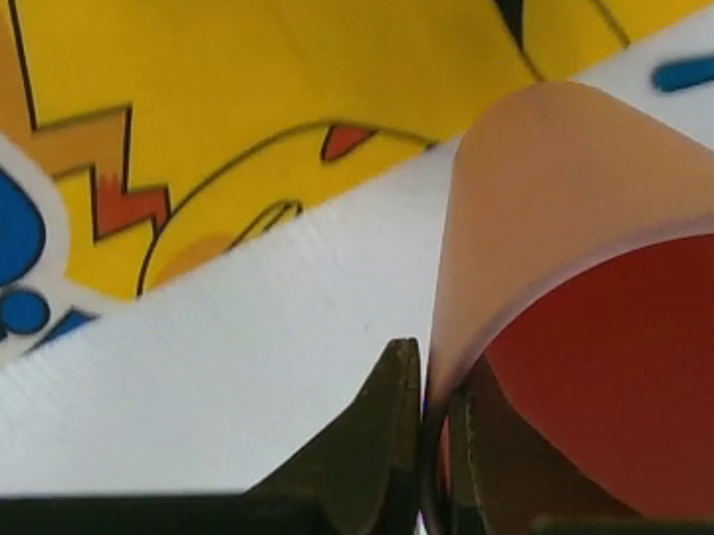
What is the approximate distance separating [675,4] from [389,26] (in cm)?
10.2

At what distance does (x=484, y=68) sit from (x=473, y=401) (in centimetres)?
17.7

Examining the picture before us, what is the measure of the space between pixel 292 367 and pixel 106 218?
87 millimetres

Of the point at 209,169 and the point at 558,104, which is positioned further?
the point at 209,169

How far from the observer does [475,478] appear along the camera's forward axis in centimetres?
8.1

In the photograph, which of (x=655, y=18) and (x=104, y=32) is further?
(x=655, y=18)

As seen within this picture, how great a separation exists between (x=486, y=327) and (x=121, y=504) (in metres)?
0.078

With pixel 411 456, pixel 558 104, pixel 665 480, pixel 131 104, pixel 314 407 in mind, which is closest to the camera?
pixel 411 456

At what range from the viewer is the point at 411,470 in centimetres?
8.5

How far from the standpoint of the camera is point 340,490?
7.8cm

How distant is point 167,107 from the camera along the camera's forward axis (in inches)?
9.78

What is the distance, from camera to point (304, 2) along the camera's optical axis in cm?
24.1

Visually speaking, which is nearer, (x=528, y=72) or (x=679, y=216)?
(x=679, y=216)

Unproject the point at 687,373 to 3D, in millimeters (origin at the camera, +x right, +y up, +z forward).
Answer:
(76, -25, 173)

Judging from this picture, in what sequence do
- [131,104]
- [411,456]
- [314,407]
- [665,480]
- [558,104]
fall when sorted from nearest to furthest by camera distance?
[411,456] → [665,480] → [558,104] → [131,104] → [314,407]

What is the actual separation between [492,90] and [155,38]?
0.110 m

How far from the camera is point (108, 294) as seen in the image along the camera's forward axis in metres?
0.272

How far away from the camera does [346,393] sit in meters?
0.312

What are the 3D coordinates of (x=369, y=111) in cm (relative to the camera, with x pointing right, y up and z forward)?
(0.5, 5.2, 25.9)

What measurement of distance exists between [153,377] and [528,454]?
8.77 inches

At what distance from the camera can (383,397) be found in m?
0.110

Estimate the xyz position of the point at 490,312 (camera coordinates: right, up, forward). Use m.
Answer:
(0.019, -0.006, 0.109)

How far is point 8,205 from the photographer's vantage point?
254mm
